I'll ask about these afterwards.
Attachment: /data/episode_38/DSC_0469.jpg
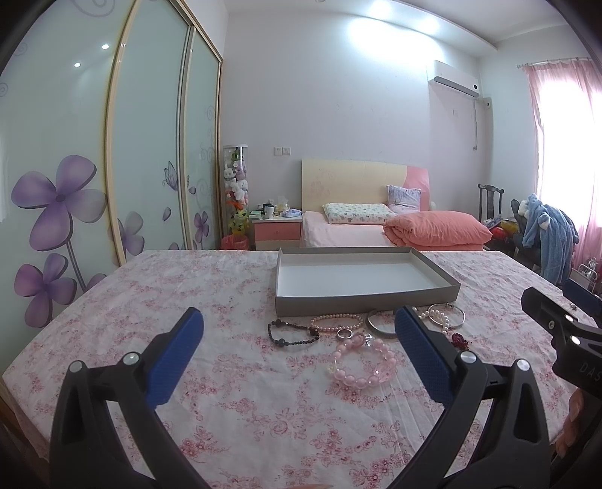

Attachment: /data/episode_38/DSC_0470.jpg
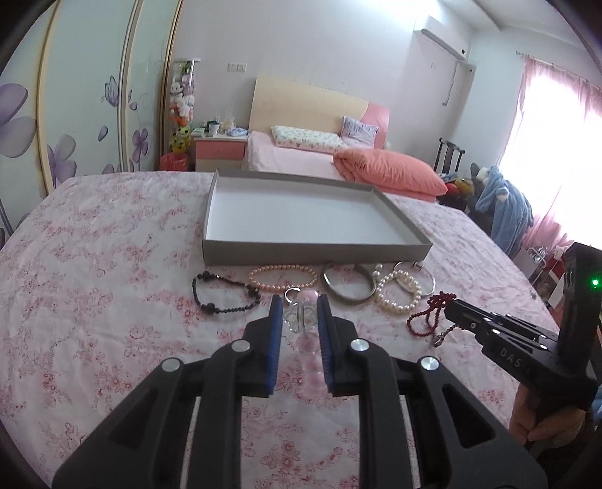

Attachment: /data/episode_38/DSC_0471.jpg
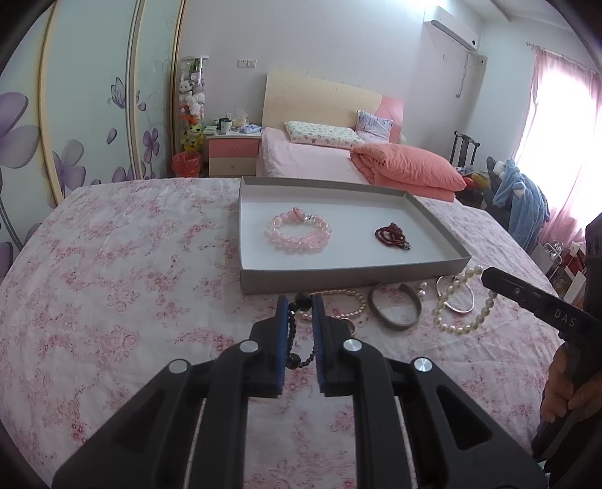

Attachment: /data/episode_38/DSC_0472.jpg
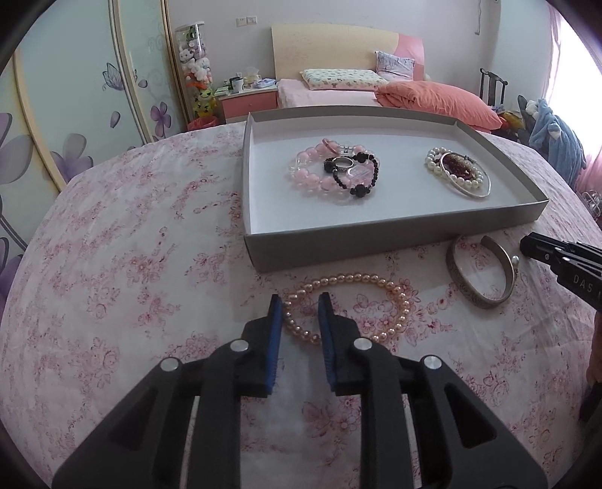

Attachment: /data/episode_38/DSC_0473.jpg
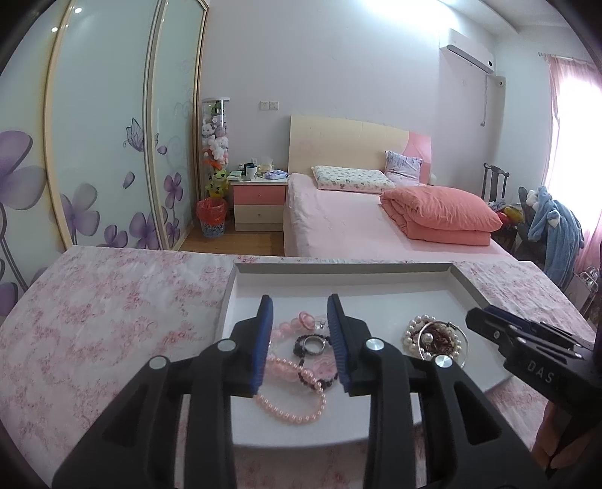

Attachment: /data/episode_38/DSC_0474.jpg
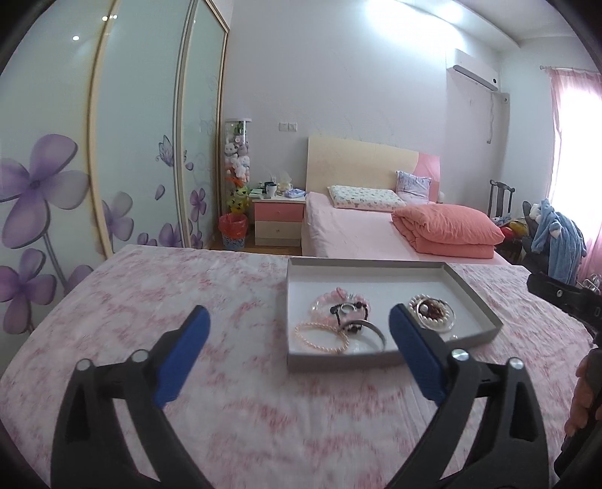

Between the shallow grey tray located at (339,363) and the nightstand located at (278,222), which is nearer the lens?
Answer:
the shallow grey tray
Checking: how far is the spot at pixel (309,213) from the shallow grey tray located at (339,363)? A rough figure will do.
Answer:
about 63in
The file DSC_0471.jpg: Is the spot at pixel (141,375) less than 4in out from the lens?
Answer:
nope
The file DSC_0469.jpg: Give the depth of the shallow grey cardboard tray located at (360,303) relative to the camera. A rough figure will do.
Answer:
about 13in
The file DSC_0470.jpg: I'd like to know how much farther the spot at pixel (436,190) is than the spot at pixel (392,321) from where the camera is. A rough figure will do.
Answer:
about 44in
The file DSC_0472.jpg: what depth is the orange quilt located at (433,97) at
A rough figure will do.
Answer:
about 34in
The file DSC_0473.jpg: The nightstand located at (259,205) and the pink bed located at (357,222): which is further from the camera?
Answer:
the nightstand
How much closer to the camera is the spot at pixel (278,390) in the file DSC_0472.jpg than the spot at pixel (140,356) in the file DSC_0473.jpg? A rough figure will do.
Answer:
3in
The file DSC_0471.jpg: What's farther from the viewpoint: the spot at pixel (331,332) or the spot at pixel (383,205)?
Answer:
the spot at pixel (383,205)
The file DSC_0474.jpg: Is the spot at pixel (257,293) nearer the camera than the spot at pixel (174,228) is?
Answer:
yep
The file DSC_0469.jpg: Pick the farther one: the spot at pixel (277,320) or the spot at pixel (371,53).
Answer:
the spot at pixel (371,53)
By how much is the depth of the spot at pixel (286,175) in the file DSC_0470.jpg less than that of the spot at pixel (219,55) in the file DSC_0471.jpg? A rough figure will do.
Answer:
42in
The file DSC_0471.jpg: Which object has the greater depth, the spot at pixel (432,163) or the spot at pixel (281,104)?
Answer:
the spot at pixel (281,104)
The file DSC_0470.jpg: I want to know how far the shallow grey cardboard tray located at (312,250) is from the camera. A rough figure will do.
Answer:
about 10in
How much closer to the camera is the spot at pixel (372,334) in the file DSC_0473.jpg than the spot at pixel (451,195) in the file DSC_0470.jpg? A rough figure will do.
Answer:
71in
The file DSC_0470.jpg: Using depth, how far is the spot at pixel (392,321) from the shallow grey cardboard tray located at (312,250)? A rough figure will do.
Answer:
about 5in
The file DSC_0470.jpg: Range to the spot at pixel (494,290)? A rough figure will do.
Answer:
about 13in
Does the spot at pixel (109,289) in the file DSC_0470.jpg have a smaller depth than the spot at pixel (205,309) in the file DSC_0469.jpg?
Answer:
yep
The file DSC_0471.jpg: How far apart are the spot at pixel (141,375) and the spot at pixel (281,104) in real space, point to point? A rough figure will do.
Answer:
about 88in
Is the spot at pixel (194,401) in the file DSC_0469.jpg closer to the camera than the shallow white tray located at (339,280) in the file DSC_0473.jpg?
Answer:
yep
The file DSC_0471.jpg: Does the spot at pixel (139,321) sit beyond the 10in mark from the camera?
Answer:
nope
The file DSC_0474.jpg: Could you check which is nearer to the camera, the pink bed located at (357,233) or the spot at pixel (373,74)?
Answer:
the pink bed located at (357,233)
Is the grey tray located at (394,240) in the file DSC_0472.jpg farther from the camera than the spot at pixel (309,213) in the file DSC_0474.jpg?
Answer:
nope
